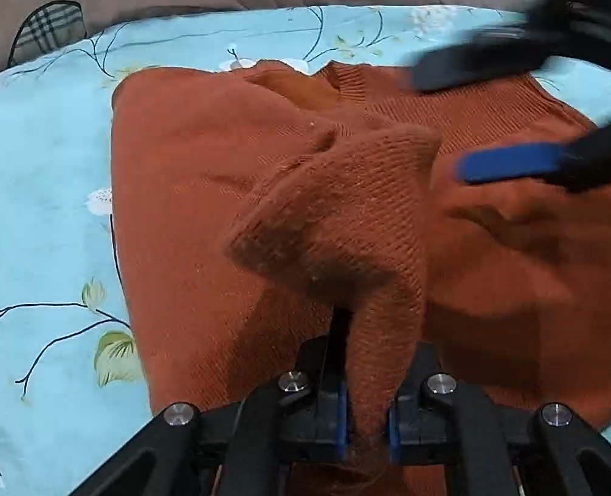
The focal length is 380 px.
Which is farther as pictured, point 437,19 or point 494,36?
point 437,19

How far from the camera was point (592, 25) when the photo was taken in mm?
70

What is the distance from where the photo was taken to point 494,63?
9.3 centimetres

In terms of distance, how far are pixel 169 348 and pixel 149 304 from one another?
2.3cm

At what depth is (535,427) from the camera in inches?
2.43

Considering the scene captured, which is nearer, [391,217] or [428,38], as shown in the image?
[391,217]

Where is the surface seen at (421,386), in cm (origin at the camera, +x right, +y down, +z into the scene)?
(2.6, 3.3, 8.0)

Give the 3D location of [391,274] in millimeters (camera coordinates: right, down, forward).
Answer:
(18, 6, 76)

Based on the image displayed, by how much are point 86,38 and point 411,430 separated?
49.5cm

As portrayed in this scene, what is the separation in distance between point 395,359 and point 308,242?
32mm

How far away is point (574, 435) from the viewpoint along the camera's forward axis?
5.3 centimetres

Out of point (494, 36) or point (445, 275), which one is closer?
point (494, 36)

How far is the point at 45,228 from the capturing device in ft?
0.688

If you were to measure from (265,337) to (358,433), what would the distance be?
5.2cm

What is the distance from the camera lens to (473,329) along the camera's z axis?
0.480 ft

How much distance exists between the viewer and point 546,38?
0.080 metres

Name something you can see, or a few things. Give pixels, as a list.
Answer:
- orange sweater (204, 195)

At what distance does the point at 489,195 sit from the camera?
18.6cm
